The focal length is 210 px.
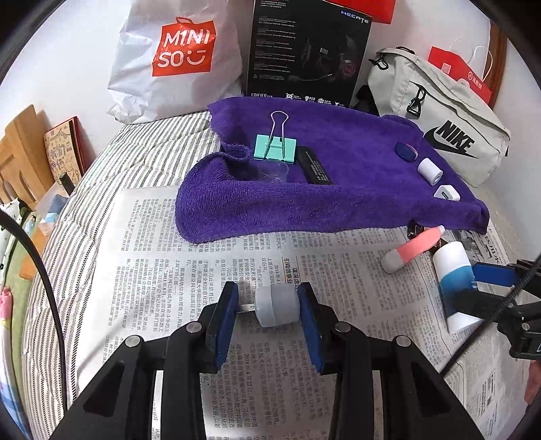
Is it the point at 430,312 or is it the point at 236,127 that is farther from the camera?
the point at 236,127

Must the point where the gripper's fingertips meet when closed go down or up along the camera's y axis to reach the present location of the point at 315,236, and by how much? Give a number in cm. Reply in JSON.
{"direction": "up", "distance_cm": 3.3}

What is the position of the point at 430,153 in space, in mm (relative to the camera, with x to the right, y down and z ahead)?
(275, -137, 251)

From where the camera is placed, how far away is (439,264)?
0.133 meters

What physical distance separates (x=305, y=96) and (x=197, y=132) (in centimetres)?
22.3

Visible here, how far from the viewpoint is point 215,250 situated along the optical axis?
14.2 cm

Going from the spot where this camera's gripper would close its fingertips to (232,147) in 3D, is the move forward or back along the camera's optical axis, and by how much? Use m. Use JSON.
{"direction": "forward", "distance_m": 0.026}

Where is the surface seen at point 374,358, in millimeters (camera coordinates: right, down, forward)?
(42, 48, 63)

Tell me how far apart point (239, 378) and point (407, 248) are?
0.500 ft

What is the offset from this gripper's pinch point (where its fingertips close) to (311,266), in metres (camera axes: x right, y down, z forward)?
(0.031, -0.013, 0.012)

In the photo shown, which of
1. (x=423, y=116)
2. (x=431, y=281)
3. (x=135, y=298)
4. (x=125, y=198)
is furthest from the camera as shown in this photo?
(x=423, y=116)

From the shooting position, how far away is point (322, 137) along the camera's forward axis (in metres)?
0.250

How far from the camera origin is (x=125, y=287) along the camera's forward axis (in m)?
0.115

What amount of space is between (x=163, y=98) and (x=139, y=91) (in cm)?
4.6

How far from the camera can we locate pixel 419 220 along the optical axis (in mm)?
164

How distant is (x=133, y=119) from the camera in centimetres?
25.8

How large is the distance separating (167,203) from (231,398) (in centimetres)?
15.3

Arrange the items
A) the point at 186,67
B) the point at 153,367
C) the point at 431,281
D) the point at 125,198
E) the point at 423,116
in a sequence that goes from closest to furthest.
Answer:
the point at 153,367 → the point at 431,281 → the point at 125,198 → the point at 186,67 → the point at 423,116

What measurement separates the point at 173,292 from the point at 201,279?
0.021m

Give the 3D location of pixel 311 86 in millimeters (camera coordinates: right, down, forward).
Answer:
(82, -278, 310)

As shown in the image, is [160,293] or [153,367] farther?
[160,293]

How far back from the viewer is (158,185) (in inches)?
7.13

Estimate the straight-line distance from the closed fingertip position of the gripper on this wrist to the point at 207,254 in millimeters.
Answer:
47

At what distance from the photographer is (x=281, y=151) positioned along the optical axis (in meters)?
0.200

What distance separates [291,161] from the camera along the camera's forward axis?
7.90 inches

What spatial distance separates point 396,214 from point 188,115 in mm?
332

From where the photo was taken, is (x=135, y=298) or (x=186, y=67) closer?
(x=135, y=298)
